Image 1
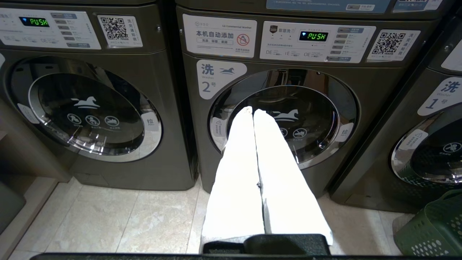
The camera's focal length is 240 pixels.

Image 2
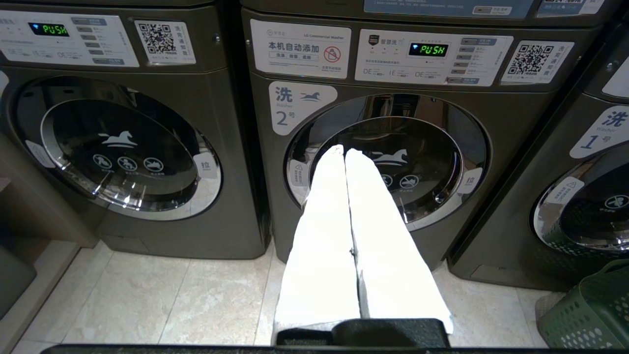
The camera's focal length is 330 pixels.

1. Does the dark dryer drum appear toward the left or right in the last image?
Right
